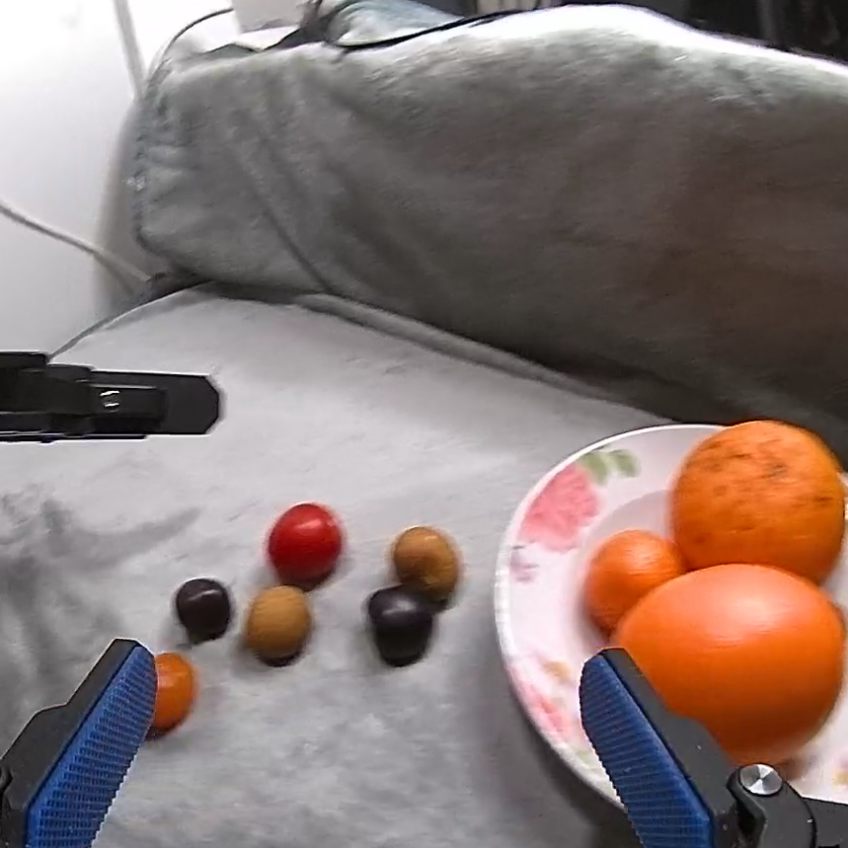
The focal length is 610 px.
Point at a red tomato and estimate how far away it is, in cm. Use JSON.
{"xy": [307, 535], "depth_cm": 23.9}
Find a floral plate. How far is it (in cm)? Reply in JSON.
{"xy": [614, 486], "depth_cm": 23.6}
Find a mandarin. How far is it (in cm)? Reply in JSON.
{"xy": [756, 495], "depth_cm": 17.3}
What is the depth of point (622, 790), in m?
0.088
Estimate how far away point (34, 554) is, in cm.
28.3
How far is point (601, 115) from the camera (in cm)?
22.0
